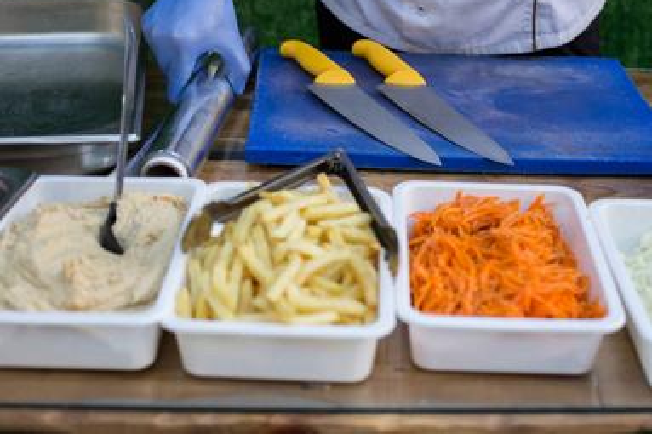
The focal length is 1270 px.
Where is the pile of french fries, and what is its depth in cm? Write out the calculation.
Pixel: (288, 262)
Endpoints: (181, 290), (378, 245)
Span in pixels = √((378 − 181)² + (290 − 245)²) = 202 px
Physical span ≈ 19.6 cm
Depth = focal length × physical span / span in pixels = 1270 × 19.6 / 202 = 123.2 cm
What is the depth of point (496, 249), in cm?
132.4
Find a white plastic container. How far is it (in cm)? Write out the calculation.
Pixel: (508, 332)
Endpoints: (400, 249), (601, 337)
Span in pixels = √((601 − 400)² + (337 − 249)²) = 219 px
Physical span ≈ 21.0 cm
Depth = focal length × physical span / span in pixels = 1270 × 21.0 / 219 = 121.8 cm
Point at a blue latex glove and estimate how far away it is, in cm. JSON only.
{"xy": [196, 29], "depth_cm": 164.1}
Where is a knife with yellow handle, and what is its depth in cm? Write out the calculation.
Pixel: (356, 102)
Endpoints: (283, 43), (440, 165)
Span in pixels = √((440 − 283)² + (165 − 43)²) = 199 px
Physical span ≈ 26.0 cm
Depth = focal length × physical span / span in pixels = 1270 × 26.0 / 199 = 165.9 cm
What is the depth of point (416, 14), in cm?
190.5
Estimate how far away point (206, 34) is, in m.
1.65
